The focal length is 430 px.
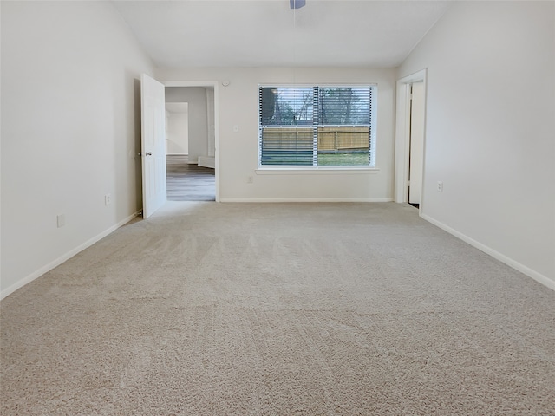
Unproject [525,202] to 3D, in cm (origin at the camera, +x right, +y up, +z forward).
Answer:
(196, 4, 340)

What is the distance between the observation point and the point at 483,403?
5.55 ft

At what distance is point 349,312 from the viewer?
2.58m

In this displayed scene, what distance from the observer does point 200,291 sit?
2.94 metres

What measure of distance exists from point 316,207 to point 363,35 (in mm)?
2465

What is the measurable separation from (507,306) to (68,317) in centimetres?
266

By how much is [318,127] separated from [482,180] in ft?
11.3

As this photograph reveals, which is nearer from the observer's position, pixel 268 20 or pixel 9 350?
pixel 9 350

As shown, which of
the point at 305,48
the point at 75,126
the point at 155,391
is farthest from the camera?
the point at 305,48

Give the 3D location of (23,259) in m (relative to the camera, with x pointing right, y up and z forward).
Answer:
(-1.81, -0.37, 3.09)

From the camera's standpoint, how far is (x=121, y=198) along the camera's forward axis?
17.2 feet

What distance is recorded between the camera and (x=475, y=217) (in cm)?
423

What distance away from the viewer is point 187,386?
181 centimetres

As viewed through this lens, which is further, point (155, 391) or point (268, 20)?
point (268, 20)

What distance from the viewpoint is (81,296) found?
2850mm

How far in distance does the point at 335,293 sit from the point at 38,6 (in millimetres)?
3043

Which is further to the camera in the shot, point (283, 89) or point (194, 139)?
point (194, 139)

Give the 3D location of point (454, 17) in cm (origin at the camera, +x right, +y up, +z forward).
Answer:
(192, 206, 467)

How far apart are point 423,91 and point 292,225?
278 centimetres

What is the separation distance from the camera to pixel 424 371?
1.92 metres

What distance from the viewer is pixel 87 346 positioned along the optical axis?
7.10 feet

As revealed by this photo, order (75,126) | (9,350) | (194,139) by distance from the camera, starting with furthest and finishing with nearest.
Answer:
1. (194,139)
2. (75,126)
3. (9,350)

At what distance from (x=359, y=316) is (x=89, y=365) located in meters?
1.44
